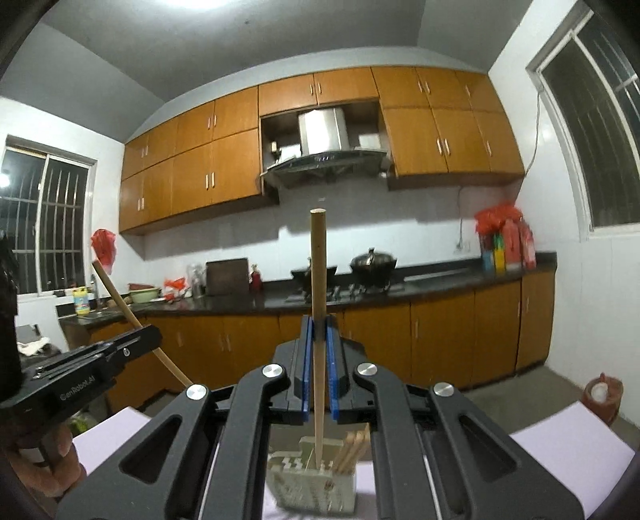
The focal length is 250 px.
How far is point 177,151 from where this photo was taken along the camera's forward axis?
1.733m

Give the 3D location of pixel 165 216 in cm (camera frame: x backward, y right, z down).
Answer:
(-175.4, -129.7, -36.0)

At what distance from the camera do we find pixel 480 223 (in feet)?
5.545

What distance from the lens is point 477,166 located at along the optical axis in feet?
4.663

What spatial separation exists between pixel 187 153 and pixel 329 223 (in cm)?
135.2

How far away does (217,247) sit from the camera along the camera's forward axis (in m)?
2.088

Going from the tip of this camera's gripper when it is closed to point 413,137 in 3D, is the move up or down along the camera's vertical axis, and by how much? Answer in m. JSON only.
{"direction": "up", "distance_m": 0.887}

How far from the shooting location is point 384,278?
1.568 meters

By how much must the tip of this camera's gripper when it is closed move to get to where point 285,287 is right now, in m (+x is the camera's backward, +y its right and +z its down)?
(-1.846, -0.283, 0.185)

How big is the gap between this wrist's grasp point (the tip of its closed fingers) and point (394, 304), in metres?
1.281

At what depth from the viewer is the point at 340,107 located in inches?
63.19

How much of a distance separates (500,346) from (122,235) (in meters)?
3.382

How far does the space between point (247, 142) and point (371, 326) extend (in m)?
1.526

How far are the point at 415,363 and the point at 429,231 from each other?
104.8 cm

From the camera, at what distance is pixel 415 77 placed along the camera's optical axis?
1.456 m

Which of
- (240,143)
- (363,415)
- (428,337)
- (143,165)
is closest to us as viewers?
(363,415)

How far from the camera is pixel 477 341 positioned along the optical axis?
4.101ft

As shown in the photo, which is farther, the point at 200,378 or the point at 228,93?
the point at 228,93

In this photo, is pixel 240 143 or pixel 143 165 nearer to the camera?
pixel 240 143

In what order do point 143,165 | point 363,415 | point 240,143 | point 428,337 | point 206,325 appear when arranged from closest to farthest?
point 363,415 < point 428,337 < point 206,325 < point 240,143 < point 143,165

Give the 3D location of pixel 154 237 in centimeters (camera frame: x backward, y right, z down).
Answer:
(-220.9, -177.6, -24.2)

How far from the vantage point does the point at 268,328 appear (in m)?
1.422

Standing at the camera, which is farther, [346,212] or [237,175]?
[346,212]

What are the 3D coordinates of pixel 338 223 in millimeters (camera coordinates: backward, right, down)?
(-1936, 144, -289)

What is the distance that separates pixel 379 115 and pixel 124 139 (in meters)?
2.729

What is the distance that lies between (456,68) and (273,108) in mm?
1655

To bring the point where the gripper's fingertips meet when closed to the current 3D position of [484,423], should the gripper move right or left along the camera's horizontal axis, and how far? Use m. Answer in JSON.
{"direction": "right", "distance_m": 0.048}
